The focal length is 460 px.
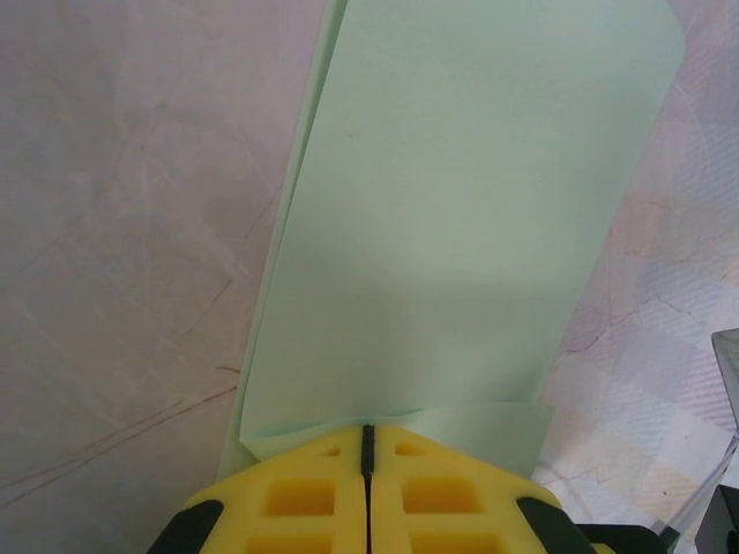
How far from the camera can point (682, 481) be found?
382 mm

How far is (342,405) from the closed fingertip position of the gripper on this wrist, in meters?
0.013

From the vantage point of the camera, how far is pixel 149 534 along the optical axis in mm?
69

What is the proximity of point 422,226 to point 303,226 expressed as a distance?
25 mm

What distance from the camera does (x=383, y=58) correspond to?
6.7 centimetres

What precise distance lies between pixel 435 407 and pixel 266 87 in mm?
79

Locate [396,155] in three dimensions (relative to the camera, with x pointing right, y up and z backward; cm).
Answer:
(0.6, 2.0, -7.5)

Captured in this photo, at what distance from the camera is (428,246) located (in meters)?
0.087

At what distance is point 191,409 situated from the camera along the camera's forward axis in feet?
0.219

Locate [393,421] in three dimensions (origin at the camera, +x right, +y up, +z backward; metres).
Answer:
(0.007, -0.031, -0.098)

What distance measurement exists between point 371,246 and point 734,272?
0.880 ft

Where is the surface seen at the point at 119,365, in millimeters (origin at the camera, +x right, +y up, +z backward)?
(-31, -11, -58)

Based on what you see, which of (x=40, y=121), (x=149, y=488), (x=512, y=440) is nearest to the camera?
(x=40, y=121)

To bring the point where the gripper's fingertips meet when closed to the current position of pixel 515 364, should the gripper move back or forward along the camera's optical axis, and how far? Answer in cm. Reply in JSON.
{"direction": "forward", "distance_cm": 3.2}

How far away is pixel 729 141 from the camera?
0.565ft

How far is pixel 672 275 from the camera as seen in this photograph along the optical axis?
0.602 feet

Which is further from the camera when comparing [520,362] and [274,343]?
[520,362]

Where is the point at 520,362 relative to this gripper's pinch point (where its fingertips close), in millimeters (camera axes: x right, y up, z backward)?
(43, 12, -33)

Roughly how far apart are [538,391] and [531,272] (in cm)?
4.7

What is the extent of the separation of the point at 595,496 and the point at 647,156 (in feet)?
0.571

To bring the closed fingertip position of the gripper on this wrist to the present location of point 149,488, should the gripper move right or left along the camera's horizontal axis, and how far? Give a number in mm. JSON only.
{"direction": "left", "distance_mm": 33}

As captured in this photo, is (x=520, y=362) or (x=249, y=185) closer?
(x=249, y=185)

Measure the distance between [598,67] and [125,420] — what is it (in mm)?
117

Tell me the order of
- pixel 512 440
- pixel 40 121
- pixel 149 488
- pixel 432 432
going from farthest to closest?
pixel 512 440
pixel 432 432
pixel 149 488
pixel 40 121

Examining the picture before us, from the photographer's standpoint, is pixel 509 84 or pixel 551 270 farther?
pixel 551 270

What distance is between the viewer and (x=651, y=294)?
0.176m

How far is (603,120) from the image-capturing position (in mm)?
111
